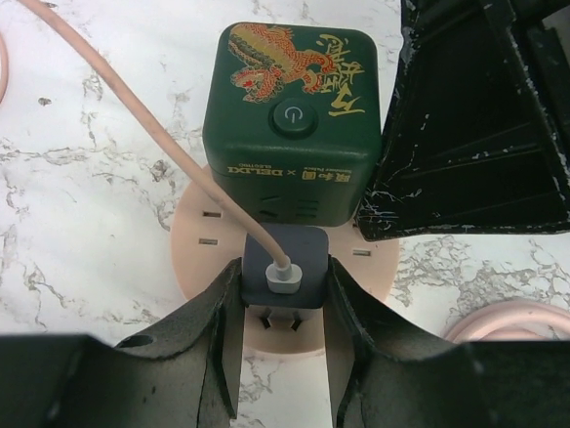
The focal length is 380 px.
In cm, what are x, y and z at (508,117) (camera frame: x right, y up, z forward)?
(5.7, 2.5, 9.7)

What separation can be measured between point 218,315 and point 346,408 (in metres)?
0.041

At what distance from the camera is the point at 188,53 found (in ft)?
0.796

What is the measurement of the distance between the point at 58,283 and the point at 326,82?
15.4 centimetres

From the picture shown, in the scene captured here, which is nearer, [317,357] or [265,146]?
[265,146]

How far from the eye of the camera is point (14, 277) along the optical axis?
18.2 centimetres

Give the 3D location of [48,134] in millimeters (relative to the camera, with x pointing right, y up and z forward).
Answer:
(-132, 44, 214)

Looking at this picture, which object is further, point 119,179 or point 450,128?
point 119,179

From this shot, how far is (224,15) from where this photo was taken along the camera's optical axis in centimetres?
25.8

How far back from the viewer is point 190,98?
0.229m

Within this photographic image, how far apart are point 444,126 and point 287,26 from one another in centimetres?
6.5

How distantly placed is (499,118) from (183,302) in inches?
5.83

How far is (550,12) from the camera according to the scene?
0.078 metres

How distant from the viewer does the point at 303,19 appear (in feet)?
0.854

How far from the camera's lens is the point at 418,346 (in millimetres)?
68

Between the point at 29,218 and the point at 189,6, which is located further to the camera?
the point at 189,6

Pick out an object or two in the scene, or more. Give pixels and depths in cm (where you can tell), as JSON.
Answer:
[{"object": "grey plug", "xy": [307, 263], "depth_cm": 12.7}, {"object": "pink cable", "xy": [139, 111]}, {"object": "socket", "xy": [292, 122], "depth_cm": 11.5}]

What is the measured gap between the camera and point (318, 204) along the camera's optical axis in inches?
5.47
